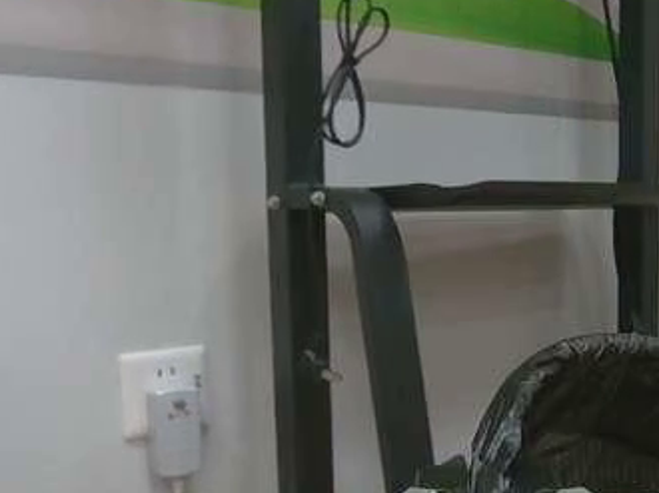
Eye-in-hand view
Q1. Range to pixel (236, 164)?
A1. roughly 84.3 cm

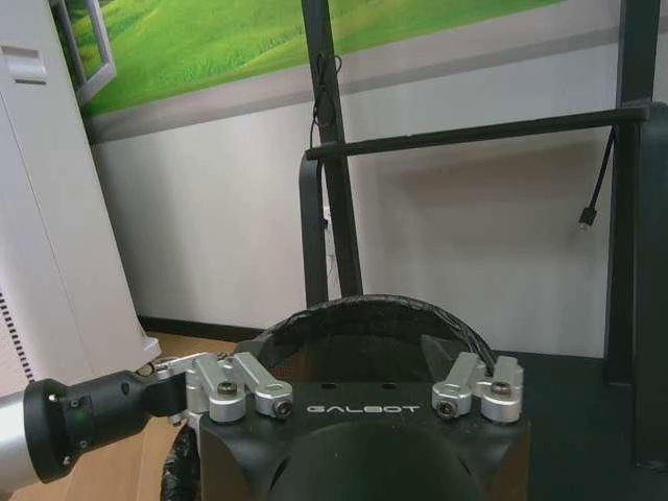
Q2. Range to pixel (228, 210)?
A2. roughly 119.7 cm

